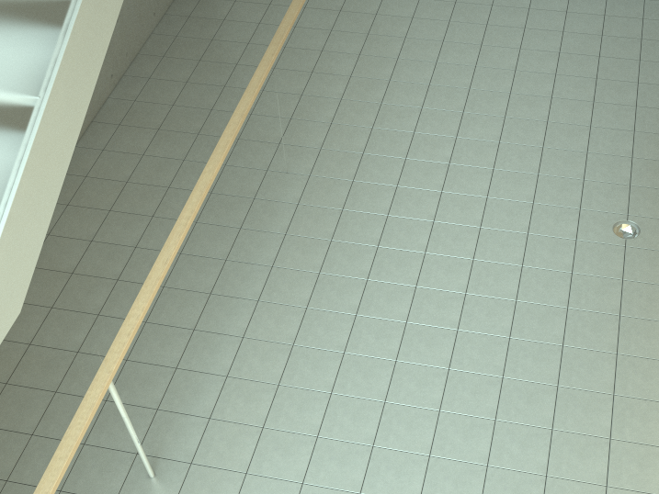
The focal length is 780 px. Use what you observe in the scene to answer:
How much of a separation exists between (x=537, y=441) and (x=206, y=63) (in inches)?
178

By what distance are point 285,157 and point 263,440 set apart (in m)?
2.59

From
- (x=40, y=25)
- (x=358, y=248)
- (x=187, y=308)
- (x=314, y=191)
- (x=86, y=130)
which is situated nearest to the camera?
(x=40, y=25)

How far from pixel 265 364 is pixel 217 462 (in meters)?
0.75

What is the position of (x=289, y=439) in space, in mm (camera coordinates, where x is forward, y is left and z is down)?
(4334, 231, 1048)

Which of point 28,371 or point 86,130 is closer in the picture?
point 28,371

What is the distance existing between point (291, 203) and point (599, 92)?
8.77 ft

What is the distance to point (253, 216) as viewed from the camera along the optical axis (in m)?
5.82

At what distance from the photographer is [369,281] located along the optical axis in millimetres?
5266

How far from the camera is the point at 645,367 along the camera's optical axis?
4586 millimetres

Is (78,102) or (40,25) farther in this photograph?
(78,102)

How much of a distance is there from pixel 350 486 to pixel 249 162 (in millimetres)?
2946

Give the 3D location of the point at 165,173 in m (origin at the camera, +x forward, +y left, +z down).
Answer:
(6.24, 1.19, -0.50)

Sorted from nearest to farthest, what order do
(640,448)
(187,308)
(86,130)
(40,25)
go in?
(40,25), (640,448), (187,308), (86,130)

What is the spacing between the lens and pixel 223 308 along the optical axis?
5157mm

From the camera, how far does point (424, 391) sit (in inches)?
179

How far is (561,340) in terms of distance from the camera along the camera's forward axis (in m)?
4.79

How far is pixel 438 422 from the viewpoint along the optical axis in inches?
172

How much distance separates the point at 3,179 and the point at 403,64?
180 inches

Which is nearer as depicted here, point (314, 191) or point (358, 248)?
point (358, 248)

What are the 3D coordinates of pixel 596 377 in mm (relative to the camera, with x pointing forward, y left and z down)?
(4547, -1573, 732)

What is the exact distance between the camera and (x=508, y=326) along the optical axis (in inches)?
193

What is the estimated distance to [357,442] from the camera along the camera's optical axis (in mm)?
4292
